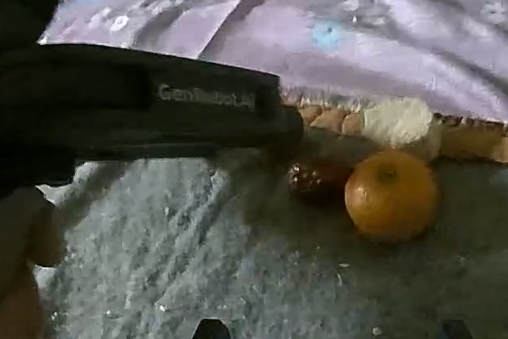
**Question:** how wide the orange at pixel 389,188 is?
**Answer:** About 3.3cm, judging by the image.

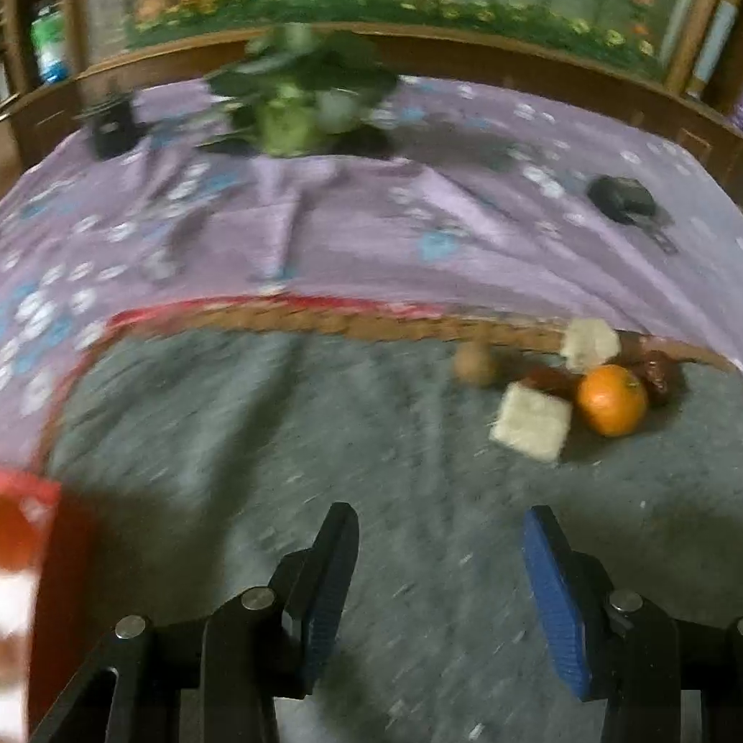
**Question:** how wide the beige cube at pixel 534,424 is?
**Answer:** About 2.9cm, judging by the image.

